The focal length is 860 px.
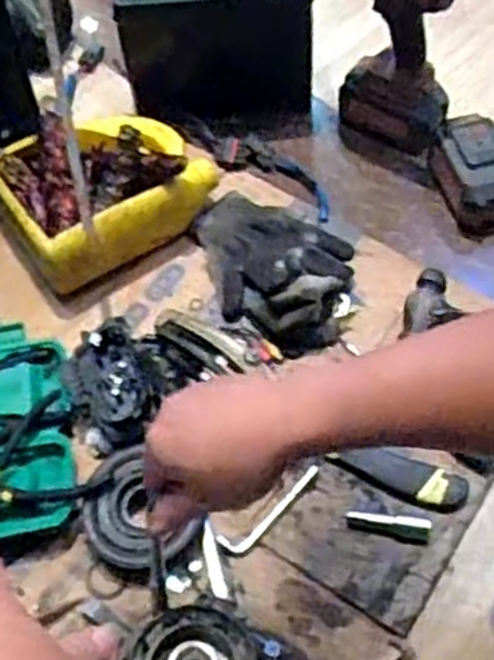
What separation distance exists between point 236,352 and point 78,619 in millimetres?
298

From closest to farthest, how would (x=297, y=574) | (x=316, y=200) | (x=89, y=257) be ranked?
(x=297, y=574) → (x=89, y=257) → (x=316, y=200)

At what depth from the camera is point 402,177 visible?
43.23 inches

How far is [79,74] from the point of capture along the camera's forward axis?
1195 mm

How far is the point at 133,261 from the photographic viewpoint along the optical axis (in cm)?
100.9

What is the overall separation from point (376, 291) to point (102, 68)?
51.9 cm

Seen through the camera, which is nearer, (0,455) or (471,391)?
(471,391)

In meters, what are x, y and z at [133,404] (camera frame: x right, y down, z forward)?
(-0.108, 0.070, 0.841)

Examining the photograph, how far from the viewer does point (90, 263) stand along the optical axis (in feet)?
3.073

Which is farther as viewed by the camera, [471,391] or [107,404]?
[107,404]

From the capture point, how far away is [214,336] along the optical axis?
954mm

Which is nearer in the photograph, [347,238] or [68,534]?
[68,534]

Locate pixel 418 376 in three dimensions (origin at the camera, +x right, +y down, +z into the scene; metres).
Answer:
(0.097, 0.026, 0.486)

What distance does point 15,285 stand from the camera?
0.987 m

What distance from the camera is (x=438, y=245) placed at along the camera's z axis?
104.0 centimetres

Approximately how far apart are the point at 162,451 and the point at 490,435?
19.1 cm

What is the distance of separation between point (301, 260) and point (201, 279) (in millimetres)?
116

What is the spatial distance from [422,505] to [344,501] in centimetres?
7.5

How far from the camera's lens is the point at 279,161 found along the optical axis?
1096mm

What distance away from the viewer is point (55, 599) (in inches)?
32.59

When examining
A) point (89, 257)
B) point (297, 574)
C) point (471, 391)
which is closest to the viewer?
point (471, 391)

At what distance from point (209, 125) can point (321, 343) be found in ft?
1.262

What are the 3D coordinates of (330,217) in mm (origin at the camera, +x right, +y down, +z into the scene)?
(100, -136, 1033)
